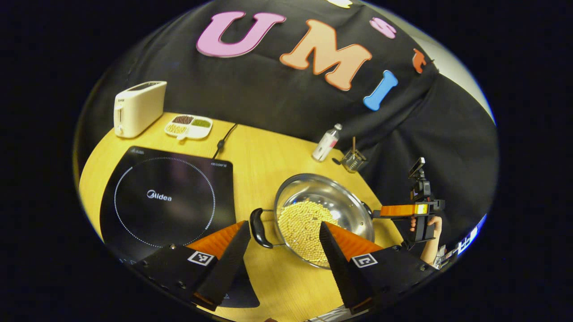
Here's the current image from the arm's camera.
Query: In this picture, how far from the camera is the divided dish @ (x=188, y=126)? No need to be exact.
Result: Maybe 15 in.
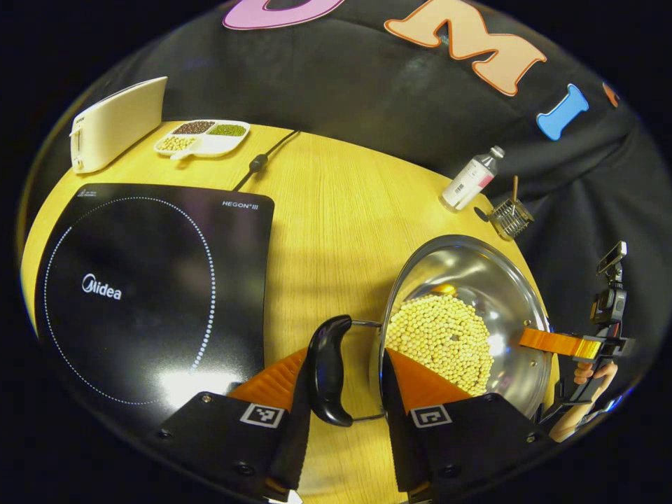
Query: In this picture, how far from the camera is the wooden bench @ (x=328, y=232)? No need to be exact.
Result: Maybe 11 in.
